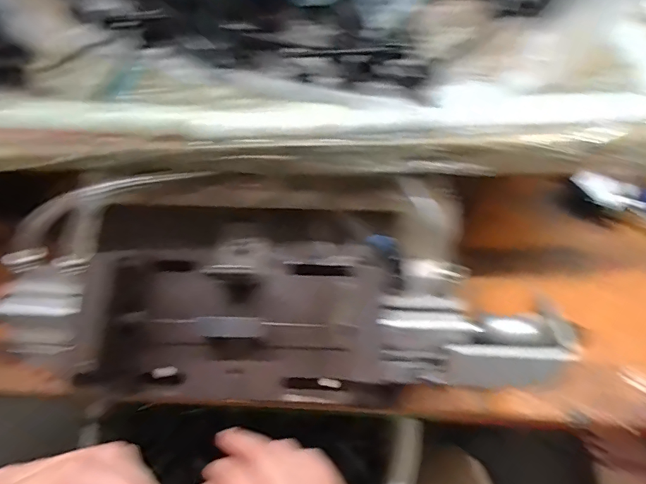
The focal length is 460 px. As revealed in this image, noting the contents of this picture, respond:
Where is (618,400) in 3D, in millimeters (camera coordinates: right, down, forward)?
(220, 118, 341)

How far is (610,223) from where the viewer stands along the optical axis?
0.429 metres

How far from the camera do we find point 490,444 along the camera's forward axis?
1056 millimetres

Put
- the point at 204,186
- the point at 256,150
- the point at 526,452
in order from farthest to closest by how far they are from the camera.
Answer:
the point at 526,452 > the point at 204,186 > the point at 256,150

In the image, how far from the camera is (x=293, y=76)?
0.324m

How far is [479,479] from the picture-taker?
543mm

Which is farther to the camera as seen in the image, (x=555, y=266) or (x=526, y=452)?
(x=526, y=452)

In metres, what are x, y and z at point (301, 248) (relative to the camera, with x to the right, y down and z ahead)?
(-0.016, 0.005, 0.363)

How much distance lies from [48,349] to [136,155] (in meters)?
0.139

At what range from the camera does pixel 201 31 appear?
1.127ft

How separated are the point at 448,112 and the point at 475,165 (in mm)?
39

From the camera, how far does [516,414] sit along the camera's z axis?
13.88 inches

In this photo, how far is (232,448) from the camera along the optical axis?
309 mm

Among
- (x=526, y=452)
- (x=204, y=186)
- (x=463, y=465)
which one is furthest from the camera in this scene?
(x=526, y=452)

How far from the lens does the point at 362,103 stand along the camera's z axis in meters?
0.288

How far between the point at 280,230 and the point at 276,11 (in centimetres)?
16.8

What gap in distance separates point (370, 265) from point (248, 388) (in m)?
0.130

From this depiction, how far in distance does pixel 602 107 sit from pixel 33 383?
1.521ft

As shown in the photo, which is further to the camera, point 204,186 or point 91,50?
point 204,186

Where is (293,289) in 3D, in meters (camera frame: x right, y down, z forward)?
(-0.023, 0.037, 0.362)

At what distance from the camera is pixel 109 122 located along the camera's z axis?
293 millimetres

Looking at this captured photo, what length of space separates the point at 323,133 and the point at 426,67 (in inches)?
3.70

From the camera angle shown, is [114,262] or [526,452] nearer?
[114,262]
